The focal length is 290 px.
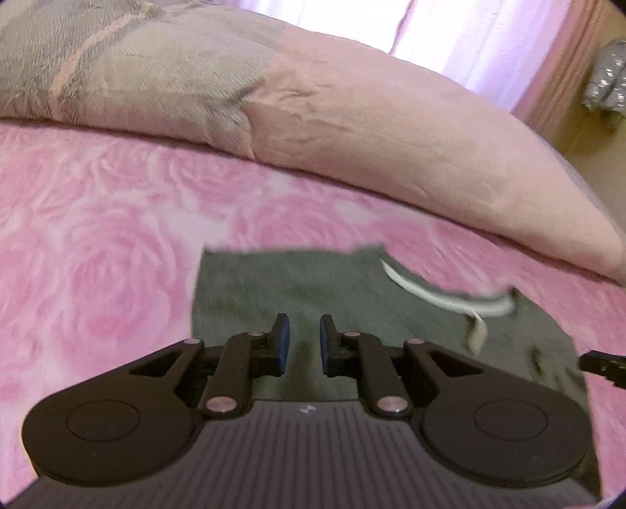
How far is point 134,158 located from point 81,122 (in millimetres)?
120

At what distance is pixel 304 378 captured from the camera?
0.561ft

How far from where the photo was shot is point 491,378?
6.2 centimetres

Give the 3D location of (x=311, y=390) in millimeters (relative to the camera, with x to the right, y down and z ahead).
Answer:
(3, 86, 166)

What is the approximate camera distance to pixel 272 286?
0.213 metres

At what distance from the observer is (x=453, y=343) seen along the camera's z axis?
22.1 cm

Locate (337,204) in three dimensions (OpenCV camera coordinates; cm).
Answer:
(3.1, -4.9, 29.8)

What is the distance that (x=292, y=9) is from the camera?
926 mm

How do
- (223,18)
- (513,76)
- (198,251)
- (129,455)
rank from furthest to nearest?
(513,76)
(223,18)
(198,251)
(129,455)

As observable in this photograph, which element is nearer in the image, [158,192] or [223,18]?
[158,192]

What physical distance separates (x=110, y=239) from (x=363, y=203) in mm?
252

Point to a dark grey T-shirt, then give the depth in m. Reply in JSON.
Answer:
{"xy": [313, 290], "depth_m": 0.219}

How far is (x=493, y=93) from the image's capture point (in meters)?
1.050

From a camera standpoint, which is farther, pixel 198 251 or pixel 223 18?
pixel 223 18

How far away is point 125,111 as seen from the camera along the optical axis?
0.252 meters

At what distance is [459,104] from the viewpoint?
399 mm

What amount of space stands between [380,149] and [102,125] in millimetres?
330

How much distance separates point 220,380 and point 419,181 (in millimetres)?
292

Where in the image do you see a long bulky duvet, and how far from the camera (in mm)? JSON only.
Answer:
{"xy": [392, 129], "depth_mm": 281}

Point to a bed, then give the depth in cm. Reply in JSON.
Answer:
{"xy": [98, 242], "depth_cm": 19.0}
